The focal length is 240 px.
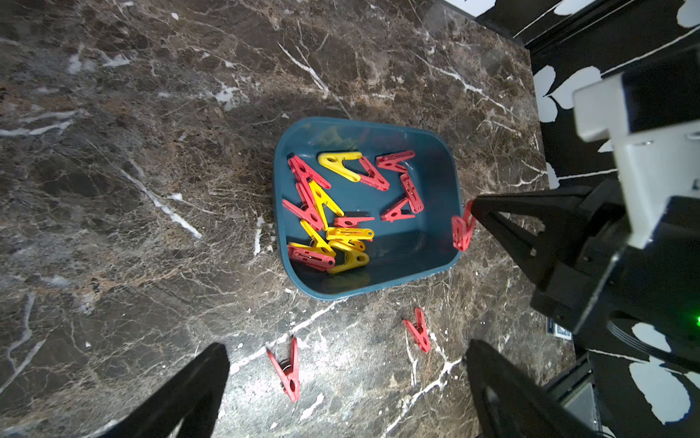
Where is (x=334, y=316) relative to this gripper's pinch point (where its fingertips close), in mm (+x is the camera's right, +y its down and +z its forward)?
(-12, 66, 199)

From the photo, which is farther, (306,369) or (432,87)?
(432,87)

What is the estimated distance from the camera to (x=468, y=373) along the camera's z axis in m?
0.10

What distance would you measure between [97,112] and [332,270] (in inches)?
10.03

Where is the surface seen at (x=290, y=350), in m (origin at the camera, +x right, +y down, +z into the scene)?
(-0.058, 0.140, 0.266)

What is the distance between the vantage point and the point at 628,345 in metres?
0.53

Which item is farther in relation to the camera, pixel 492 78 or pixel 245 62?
pixel 492 78

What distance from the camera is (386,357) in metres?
0.32

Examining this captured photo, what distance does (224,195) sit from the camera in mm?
252

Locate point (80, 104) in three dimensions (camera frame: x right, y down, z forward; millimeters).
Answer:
(-223, -85, 207)

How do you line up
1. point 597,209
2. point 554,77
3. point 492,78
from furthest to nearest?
1. point 554,77
2. point 492,78
3. point 597,209

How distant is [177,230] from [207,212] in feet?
0.10

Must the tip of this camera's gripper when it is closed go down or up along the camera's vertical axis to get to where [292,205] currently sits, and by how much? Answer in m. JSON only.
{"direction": "up", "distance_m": 0.058}

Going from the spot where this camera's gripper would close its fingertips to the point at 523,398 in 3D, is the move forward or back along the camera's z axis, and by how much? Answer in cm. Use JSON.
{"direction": "back", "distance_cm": 2.9}

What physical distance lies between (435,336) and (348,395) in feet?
0.51

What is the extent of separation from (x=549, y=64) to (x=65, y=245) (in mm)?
948

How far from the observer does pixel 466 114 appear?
469mm

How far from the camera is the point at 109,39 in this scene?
0.725 feet

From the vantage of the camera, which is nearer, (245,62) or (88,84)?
(88,84)

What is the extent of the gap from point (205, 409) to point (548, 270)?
21.2 centimetres

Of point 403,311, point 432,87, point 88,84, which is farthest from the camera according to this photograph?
point 432,87

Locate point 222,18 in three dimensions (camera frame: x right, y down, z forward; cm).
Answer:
(-13.4, -20.0, 27.1)

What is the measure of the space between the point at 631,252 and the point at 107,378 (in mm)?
374

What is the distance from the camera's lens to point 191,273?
0.23 meters

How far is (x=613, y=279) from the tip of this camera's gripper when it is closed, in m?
0.17

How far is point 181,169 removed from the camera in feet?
0.78

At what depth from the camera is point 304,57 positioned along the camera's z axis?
0.32m
